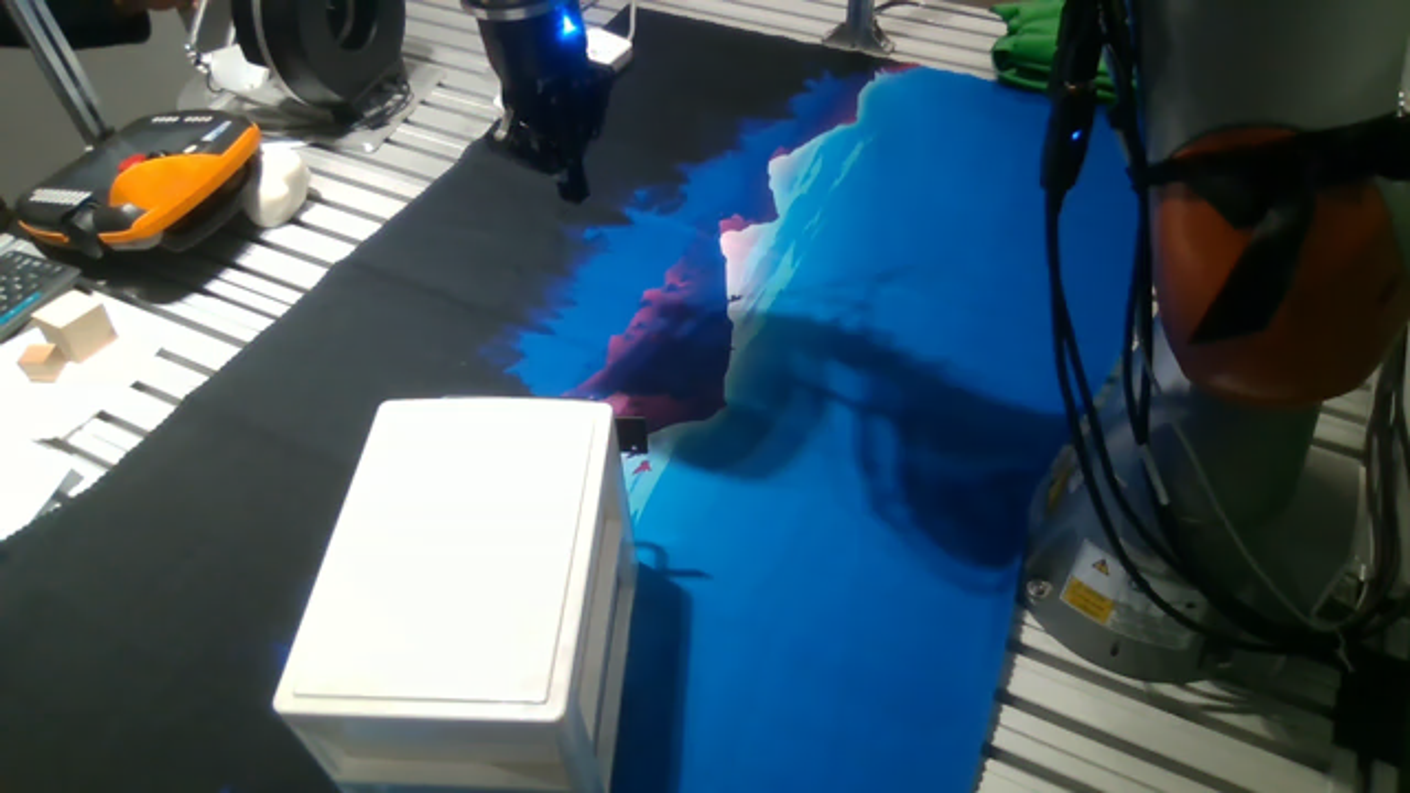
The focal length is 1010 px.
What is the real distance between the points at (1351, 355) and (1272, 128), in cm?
11.5
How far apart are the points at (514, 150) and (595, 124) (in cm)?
9.0
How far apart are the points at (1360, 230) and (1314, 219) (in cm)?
2.0
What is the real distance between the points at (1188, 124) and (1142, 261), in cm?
8.6
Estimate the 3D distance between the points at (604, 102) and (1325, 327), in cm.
53.4
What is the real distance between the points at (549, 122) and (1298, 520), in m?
0.584
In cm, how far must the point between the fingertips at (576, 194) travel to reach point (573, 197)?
1.5
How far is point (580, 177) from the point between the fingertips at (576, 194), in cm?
1.8
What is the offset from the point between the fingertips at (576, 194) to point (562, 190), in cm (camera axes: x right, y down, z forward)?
-0.8, 0.1, -2.4
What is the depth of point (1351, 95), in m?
0.443
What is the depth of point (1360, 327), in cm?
47.2
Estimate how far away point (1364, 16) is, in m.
0.433
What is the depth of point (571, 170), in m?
0.804
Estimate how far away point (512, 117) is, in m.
0.738
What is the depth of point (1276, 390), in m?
0.501
